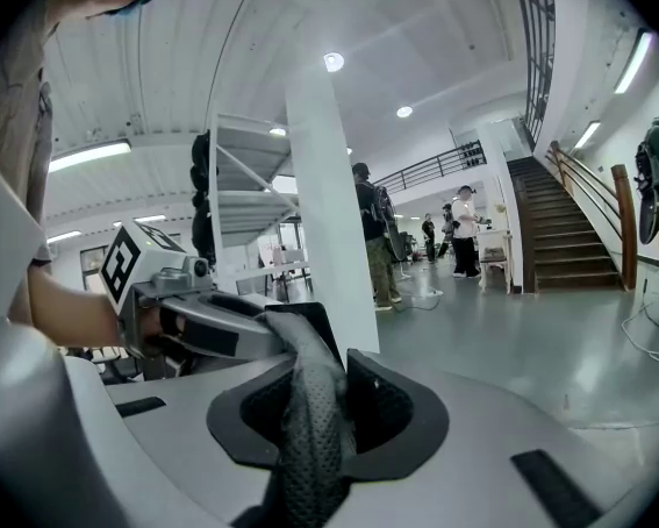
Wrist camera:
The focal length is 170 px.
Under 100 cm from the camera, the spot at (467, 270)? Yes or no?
No
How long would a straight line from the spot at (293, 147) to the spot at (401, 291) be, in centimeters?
It comes to 246.7 cm.
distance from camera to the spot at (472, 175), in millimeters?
The camera is 4118 mm from the spot at (472, 175).
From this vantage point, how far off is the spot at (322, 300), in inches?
About 33.8 in.
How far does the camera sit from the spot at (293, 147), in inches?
It's 33.9 in away.
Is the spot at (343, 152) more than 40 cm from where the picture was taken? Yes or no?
Yes
